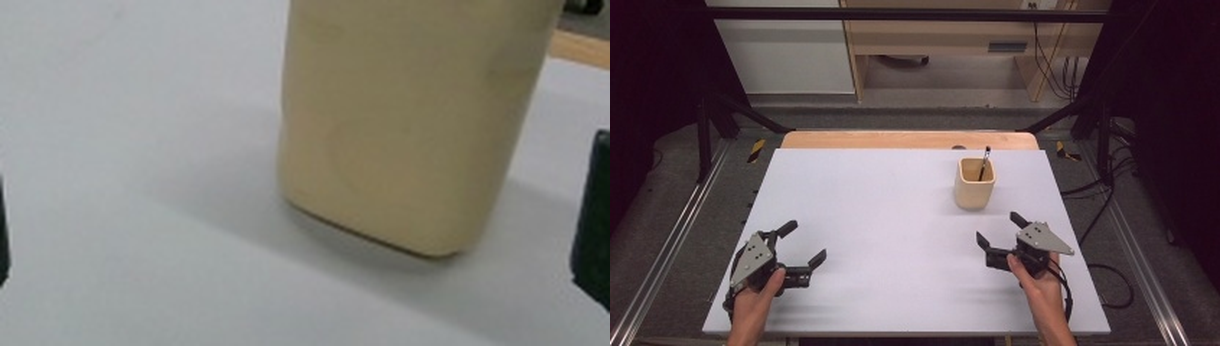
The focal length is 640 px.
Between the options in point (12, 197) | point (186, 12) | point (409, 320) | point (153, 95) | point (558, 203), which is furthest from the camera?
point (186, 12)

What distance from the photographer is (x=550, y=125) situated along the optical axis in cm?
32.9

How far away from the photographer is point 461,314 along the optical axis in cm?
22.4

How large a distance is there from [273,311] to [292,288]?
0.012m

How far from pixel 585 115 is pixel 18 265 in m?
0.277

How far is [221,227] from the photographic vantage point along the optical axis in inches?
9.67

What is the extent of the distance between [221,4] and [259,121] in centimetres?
14.6

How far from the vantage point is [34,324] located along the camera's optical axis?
200mm

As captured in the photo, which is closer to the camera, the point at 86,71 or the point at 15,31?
the point at 86,71

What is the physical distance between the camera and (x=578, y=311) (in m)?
0.230

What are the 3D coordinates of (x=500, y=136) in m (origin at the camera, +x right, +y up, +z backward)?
(0.060, 0.012, -0.206)

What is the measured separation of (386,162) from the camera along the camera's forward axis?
0.711ft

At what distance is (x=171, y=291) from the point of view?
8.57 inches

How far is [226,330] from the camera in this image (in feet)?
0.682

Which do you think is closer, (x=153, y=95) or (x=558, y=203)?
(x=558, y=203)

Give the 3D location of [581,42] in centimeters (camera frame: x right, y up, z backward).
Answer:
(19.2, 9.2, -46.3)

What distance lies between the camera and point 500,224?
0.264 m

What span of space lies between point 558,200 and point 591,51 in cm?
21.2

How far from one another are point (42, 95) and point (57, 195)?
0.272 ft

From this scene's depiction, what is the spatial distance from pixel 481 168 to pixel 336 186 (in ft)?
0.166

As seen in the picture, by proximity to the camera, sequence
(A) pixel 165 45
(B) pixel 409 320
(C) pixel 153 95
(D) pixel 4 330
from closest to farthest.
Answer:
(D) pixel 4 330, (B) pixel 409 320, (C) pixel 153 95, (A) pixel 165 45

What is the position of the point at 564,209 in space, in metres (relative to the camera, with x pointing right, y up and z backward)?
(0.105, -0.014, -0.276)

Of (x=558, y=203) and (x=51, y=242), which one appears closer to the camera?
(x=51, y=242)
